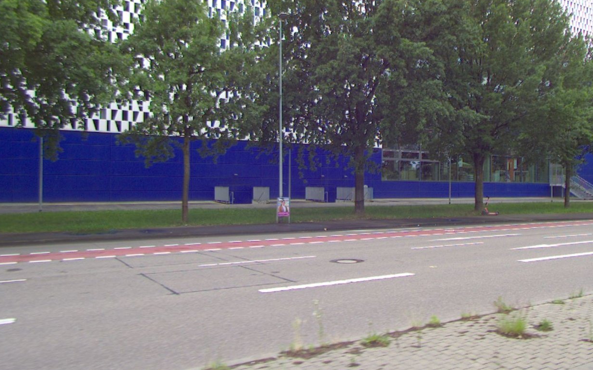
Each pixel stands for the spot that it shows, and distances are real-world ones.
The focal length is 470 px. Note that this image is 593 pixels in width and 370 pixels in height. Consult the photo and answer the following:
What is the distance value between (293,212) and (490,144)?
15.6m

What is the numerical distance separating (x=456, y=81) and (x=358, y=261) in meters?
20.5

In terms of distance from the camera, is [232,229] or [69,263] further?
[232,229]

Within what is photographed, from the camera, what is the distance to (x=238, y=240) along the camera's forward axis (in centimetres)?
1480

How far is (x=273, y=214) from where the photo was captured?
2523 cm

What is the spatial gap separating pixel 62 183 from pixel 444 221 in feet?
82.7

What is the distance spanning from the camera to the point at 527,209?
99.5 ft

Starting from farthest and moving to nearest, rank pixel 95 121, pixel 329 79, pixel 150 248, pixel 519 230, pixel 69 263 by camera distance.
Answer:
pixel 95 121 → pixel 329 79 → pixel 519 230 → pixel 150 248 → pixel 69 263

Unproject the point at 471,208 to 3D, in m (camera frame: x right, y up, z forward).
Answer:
(11.65, -1.49, 30.61)

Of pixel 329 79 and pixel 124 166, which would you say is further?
pixel 124 166

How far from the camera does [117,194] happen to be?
34.6 meters

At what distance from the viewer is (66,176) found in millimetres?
33192

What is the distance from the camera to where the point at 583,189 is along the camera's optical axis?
2152 inches

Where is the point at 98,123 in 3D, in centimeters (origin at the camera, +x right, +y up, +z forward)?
(-1371, 412, 3392)

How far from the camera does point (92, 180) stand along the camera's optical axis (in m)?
33.9

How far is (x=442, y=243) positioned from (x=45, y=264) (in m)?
9.73

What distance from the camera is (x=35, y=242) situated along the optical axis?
15.1m

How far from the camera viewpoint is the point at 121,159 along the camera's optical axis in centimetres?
3473

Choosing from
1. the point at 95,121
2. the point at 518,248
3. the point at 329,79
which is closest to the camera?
the point at 518,248

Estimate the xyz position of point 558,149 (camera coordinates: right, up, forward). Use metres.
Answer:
(19.11, 2.46, 33.15)

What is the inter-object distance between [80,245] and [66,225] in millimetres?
6713

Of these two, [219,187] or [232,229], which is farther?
[219,187]

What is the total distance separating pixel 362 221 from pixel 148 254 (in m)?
13.1
